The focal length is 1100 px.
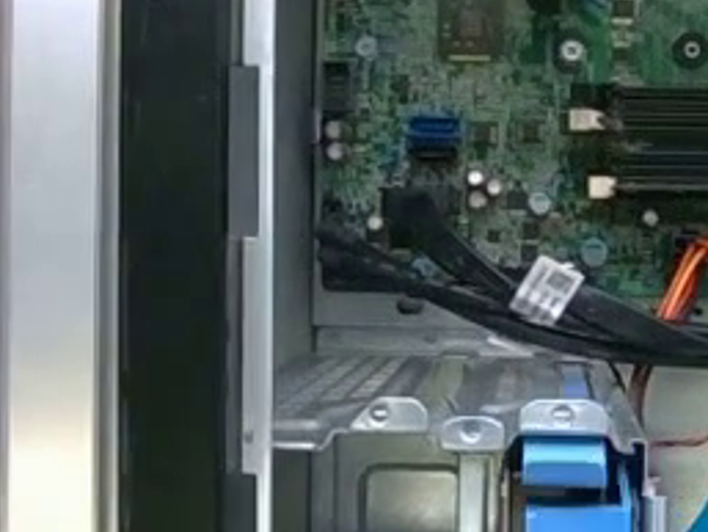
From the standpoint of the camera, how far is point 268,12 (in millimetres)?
209

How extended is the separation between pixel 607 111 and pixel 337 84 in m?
0.086

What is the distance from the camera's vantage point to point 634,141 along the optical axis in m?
0.336

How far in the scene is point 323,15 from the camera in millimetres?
359

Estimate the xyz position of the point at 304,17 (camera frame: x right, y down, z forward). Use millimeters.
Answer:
(-14, -75, 337)

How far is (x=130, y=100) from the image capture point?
206 mm

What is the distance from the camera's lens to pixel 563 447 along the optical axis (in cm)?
21.2

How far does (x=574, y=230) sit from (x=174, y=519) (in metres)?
0.182

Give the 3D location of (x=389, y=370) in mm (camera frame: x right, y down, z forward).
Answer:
(11, 29, 307)

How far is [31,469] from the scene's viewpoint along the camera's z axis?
40.1cm

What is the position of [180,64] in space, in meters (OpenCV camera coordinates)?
(-0.031, -0.036, 0.205)

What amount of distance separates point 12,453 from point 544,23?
0.235m

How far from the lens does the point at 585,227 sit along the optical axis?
0.346 m

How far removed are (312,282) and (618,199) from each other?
0.103m

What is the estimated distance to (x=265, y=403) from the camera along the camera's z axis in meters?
0.212

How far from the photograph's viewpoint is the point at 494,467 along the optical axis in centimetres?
22.1
